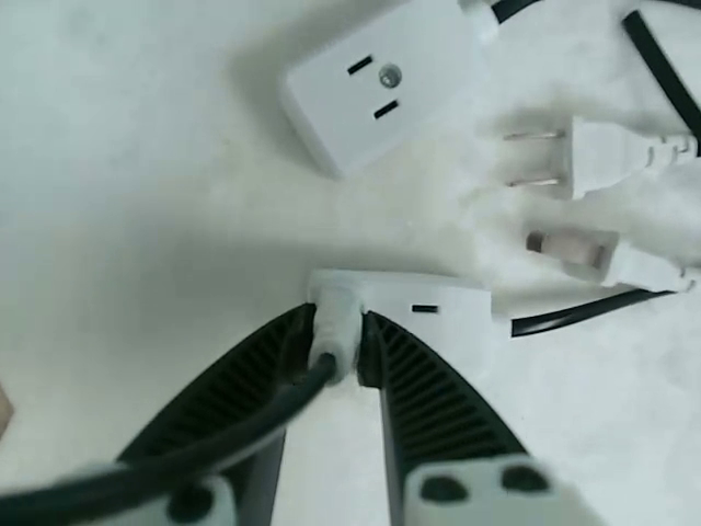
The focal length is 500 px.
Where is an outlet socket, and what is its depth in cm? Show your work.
Position in the image: (378, 81)
Endpoints: (299, 132), (472, 29)
Size in the image = √((472 - 299)² + (132 - 29)²) = 201 px
True size ≈ 4.8 cm
Depth = focal length · true size / size in the image = 500 · 4.8 / 201 = 11.9 cm
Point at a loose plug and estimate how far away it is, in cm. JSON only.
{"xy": [615, 153], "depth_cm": 12.9}
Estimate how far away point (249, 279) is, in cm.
13.7
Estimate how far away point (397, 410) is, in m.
0.097
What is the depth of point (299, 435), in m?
0.144
